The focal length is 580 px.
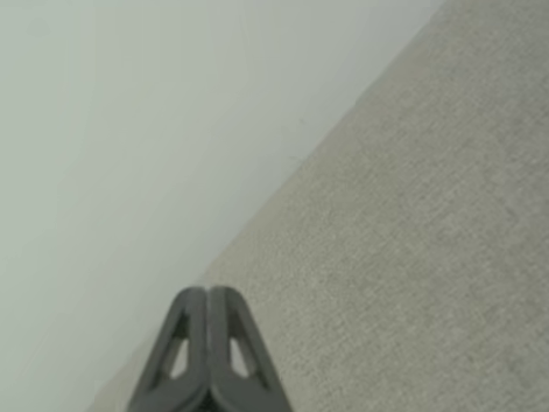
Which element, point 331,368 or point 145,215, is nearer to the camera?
point 331,368

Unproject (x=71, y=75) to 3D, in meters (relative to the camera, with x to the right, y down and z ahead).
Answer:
(-0.211, -0.136, 0.589)

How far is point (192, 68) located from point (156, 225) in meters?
0.192

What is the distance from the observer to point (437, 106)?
333 millimetres

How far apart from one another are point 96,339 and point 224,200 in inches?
11.09

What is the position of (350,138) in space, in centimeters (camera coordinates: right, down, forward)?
(5.0, -4.6, 40.9)

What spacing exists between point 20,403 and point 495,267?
31.46 inches

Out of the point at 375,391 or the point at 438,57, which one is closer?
the point at 375,391

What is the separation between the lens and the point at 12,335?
0.746 m

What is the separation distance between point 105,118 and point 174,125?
0.074 m

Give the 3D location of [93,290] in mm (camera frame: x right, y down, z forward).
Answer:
(-235, 108, 717)

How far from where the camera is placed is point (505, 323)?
211 millimetres

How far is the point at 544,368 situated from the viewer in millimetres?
191

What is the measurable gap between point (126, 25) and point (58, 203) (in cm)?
22.2

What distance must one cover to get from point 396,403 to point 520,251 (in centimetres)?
7.4

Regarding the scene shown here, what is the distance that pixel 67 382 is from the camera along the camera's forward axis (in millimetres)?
793

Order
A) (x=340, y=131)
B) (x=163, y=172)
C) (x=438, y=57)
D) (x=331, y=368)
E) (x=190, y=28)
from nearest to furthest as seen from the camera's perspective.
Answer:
(x=331, y=368), (x=438, y=57), (x=340, y=131), (x=190, y=28), (x=163, y=172)

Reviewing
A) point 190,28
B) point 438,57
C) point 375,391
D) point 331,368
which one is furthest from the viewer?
point 190,28

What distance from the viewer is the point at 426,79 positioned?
0.366m

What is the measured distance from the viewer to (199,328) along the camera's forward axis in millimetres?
89

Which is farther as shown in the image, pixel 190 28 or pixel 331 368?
pixel 190 28

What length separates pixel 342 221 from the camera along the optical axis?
342 mm

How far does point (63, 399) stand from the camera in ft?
2.667
